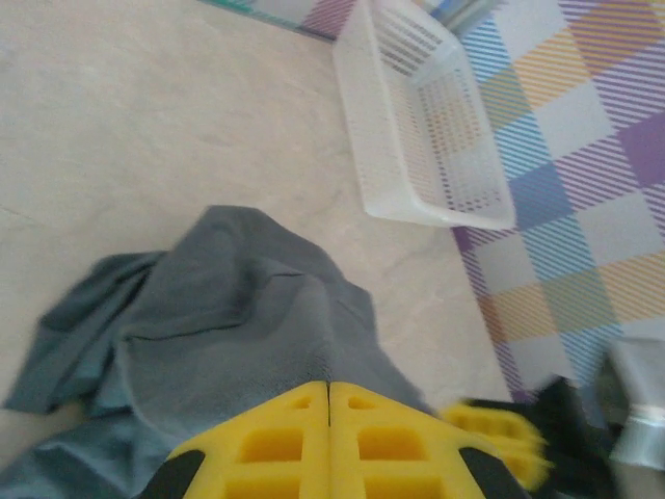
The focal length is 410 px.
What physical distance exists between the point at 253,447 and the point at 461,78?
28.99 inches

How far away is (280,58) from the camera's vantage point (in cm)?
53.6

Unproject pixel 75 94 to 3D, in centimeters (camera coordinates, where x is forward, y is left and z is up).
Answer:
(34.7, 21.8, 13.4)

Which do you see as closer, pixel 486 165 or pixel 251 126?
pixel 251 126

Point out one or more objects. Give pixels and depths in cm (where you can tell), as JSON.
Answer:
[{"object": "t-shirt", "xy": [229, 312]}, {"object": "basket", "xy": [427, 126], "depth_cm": 71.9}]

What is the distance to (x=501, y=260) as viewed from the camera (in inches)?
28.11

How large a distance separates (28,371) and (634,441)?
1.096 feet

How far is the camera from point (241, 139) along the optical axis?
452 mm

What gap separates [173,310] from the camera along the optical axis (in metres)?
0.273

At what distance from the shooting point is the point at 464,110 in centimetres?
67.9

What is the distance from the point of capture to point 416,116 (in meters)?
0.719

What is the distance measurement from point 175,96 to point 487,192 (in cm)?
47.3

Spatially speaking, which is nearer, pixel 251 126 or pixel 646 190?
pixel 251 126

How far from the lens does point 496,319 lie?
0.735 meters

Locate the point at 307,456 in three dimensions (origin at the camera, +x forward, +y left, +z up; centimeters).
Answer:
(6.2, 0.3, -3.2)

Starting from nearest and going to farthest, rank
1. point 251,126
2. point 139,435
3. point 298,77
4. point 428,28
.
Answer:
point 139,435 < point 251,126 < point 298,77 < point 428,28

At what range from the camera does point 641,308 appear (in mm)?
579

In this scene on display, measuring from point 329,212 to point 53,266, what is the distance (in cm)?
30.0
